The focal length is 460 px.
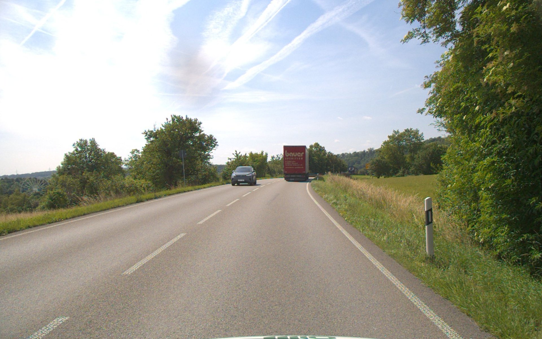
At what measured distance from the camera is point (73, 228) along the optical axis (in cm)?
1142

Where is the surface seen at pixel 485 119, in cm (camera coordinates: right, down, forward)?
(359, -78, 777)

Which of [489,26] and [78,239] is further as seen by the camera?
[78,239]

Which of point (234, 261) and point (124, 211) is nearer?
point (234, 261)

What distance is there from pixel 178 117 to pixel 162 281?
41.4 m

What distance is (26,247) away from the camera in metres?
8.67

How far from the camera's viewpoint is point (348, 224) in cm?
1253

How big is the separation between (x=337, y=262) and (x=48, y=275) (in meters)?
4.32

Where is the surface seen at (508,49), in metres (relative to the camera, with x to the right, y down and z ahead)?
(3.29, -1.57, 6.44)

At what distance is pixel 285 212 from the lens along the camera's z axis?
15.5 meters

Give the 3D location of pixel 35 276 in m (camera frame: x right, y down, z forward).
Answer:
(-3.33, 1.45, 6.33)

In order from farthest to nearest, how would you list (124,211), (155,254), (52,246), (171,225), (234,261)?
(124,211), (171,225), (52,246), (155,254), (234,261)

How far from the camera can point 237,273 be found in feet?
22.2

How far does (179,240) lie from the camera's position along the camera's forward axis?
30.7 feet

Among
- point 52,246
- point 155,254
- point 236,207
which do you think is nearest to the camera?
point 155,254

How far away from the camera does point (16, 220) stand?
466 inches

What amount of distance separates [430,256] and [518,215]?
1.72m

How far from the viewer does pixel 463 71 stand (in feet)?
30.5

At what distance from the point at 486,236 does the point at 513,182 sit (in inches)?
71.0

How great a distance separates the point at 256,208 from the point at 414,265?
407 inches

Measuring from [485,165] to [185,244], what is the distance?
5.82 metres

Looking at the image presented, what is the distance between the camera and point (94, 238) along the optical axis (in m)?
9.86
